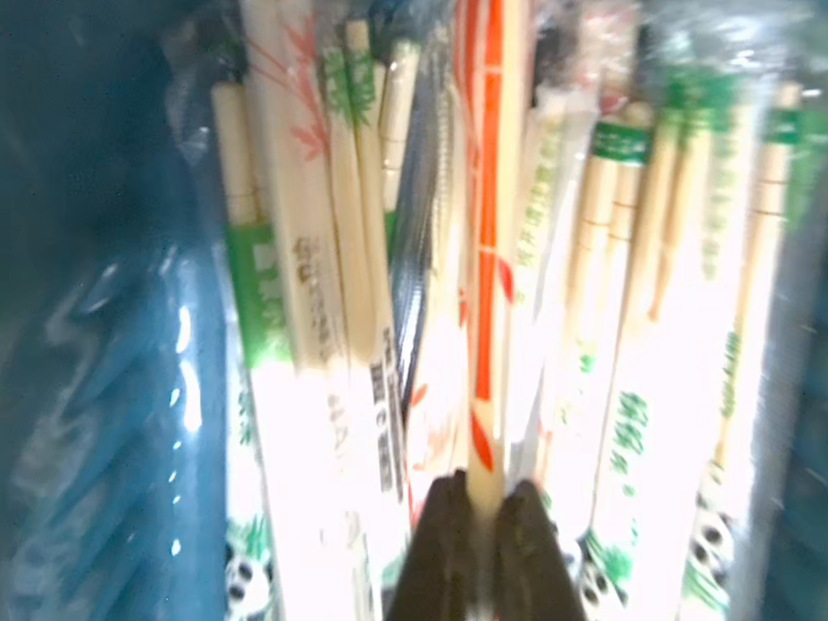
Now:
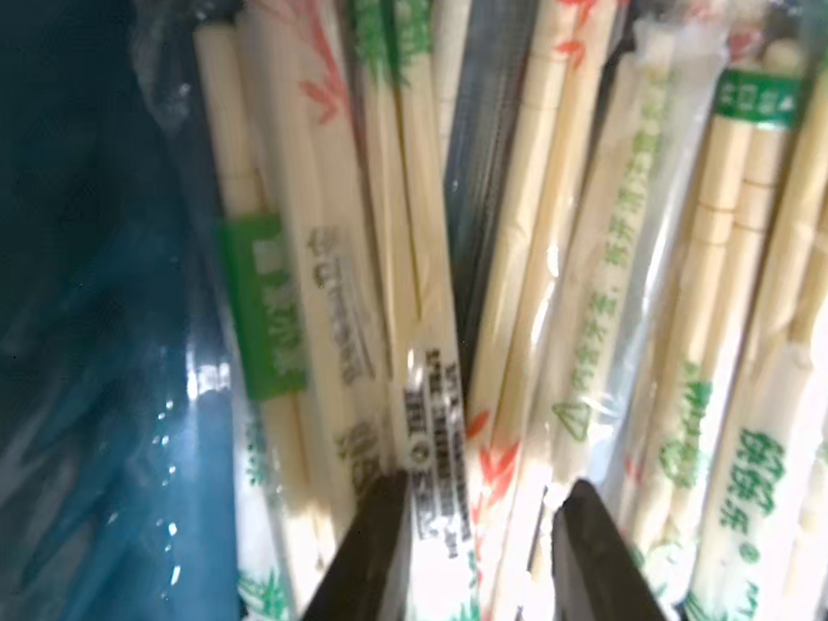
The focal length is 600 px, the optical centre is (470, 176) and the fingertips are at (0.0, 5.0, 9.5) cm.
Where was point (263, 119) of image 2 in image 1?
[261, 154]
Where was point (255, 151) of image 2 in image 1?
[255, 177]
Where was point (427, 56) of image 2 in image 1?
[376, 107]
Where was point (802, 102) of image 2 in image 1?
[649, 146]
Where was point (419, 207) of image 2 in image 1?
[372, 220]
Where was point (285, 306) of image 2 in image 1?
[275, 295]
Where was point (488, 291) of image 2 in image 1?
[428, 286]
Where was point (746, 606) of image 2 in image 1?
[630, 537]
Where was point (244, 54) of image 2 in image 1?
[247, 106]
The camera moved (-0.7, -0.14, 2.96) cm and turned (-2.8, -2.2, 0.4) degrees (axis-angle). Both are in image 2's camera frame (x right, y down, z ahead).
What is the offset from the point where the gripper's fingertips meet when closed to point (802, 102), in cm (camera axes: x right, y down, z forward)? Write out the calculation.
In image 1: (649, 146)
Lens distortion: small
Corrected for the turn = (649, 146) rotated by (2.8, 2.2, -0.4) degrees = (675, 115)
Shift in x = 675 - 802 = -127 px
Pixels from centre = 675 - 470 = 205 px
Depth = (focal length * move right - pixels from centre * move ahead) / shift = (600 * (-0.7) - 205 * 2.96) / (-127) = (-420 - 606.8) / (-127) = -1026.8 / (-127) = 8.1 cm
Right of the camera = (x - centre x) * depth / focal length = (802 - 470) * 8.1 / 600 = 4.5 cm
Down from the camera = (y - centre y) * depth / focal length = (102 - 176) * 8.1 / 600 = -1.0 cm
From the fingertips = (right, down, depth) - fingertips = (4.5, -1.0, 8.1) - (0.0, 5.0, 9.5) = (4.5, -6.0, -1.4) cm
Would closing now pinch that exact spot? no
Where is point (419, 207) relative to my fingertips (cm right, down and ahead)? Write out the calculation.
In image 1: (372, 220)
Lens distortion: small
Corrected for the turn = (372, 220) rotated by (2.8, 2.2, -0.4) degrees = (396, 191)
Shift in x = 396 - 419 = -23 px
Pixels from centre = 396 - 470 = -74 px
Depth = (focal length * move right - pixels from centre * move ahead) / shift = (600 * (-0.7) - (-74) * 2.96) / (-23) = (-420 - (-219.04)) / (-23) = -200.96 / (-23) = 8.7 cm
Right of the camera = (x - centre x) * depth / focal length = (419 - 470) * 8.7 / 600 = -0.7 cm
Down from the camera = (y - centre y) * depth / focal length = (207 - 176) * 8.7 / 600 = 0.4 cm
From the fingertips = (right, down, depth) - fingertips = (-0.7, 0.4, 8.7) - (0.0, 5.0, 9.5) = (-0.7, -4.6, -0.8) cm
Would closing now pinch that exact spot? no
